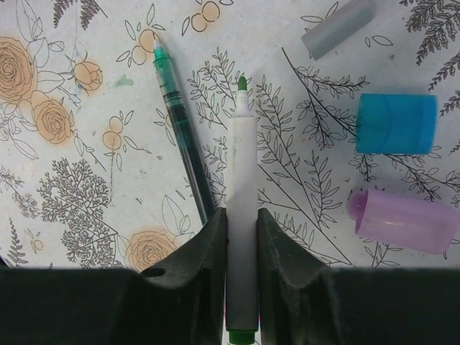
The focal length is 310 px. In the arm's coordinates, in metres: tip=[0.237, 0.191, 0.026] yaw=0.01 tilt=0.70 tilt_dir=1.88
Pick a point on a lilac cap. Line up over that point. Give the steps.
Lilac cap: pixel (411, 223)
Spot straight below the gripper: (242, 214)
Offset right in the image ~ 0.076 m
Offset up in the image ~ -0.001 m
Image right, in the arm's axes = (cos(yaw), sin(yaw)) = (cos(0.01), sin(0.01)) = (1.000, 0.010)
Image up, in the arm's axes = (-sin(yaw), cos(yaw)) = (-0.010, 1.000)
Move = offset right * image right + offset up * image up = 0.076 * (1.000, 0.010) + (-0.001) * (-0.010, 1.000) = (0.076, 0.000) m
Goal = tip + move = (0.237, 0.191) + (0.076, 0.000) = (0.313, 0.191) m
Distance to move = sqrt(0.076**2 + 0.000**2) = 0.076 m
Lined up to begin with (within 0.02 m)? 0.076 >= 0.02, so no
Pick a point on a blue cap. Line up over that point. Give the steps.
Blue cap: pixel (396, 116)
Spot straight below the gripper: (242, 214)
Offset right in the image ~ 0.065 m
Offset up in the image ~ 0.045 m
Image right, in the arm's axes = (cos(yaw), sin(yaw)) = (cos(0.01), sin(0.01)) = (1.000, 0.010)
Image up, in the arm's axes = (-sin(yaw), cos(yaw)) = (-0.010, 1.000)
Move = offset right * image right + offset up * image up = 0.065 * (1.000, 0.010) + 0.045 * (-0.010, 1.000) = (0.065, 0.046) m
Goal = tip + move = (0.237, 0.191) + (0.065, 0.046) = (0.302, 0.237) m
Distance to move = sqrt(0.065**2 + 0.046**2) = 0.080 m
Lined up to begin with (within 0.02 m)? 0.080 >= 0.02, so no
